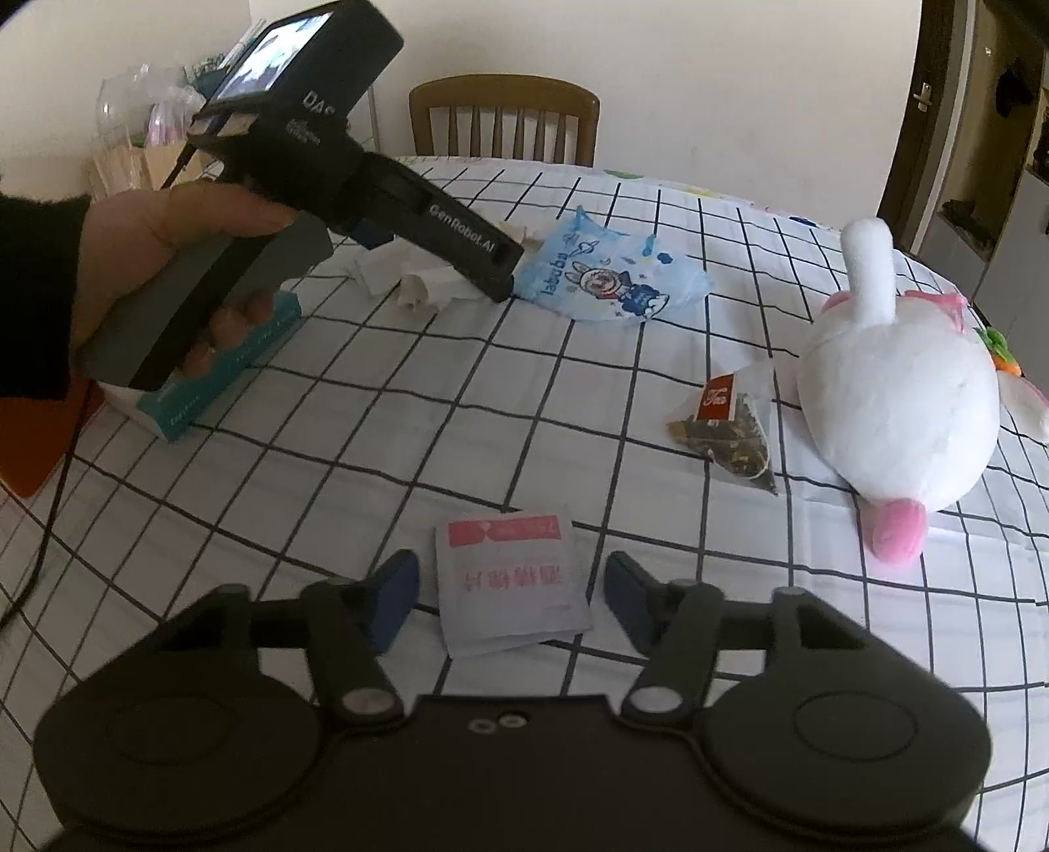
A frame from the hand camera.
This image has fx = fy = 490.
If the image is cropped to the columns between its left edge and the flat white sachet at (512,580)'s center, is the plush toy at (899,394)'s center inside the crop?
no
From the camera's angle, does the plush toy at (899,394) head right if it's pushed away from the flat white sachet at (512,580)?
yes
